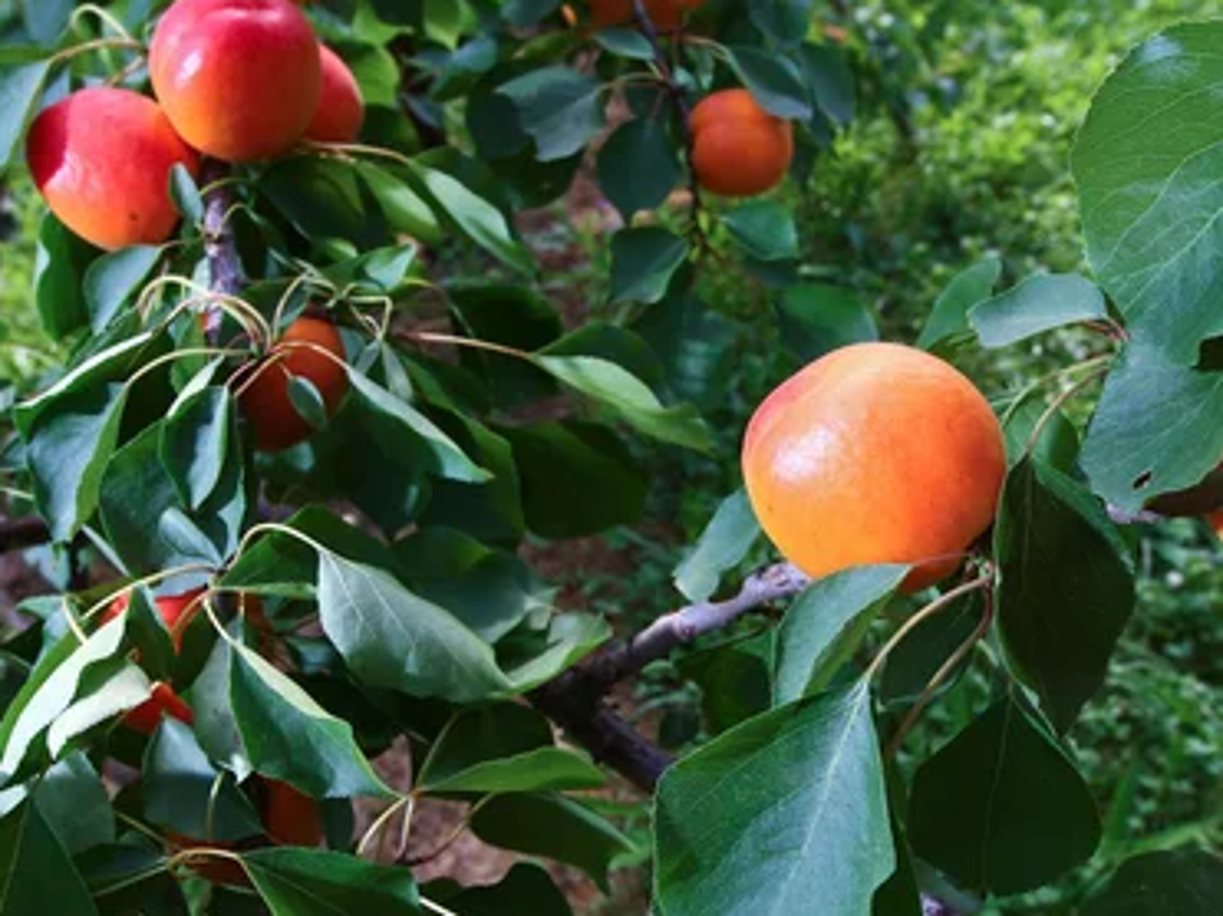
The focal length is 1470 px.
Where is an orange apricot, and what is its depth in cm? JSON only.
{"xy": [875, 462], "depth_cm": 25.2}
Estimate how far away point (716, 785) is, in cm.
24.8
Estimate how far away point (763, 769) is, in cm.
24.9
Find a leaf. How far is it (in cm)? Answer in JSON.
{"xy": [1218, 172], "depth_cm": 22.2}
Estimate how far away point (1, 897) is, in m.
0.278
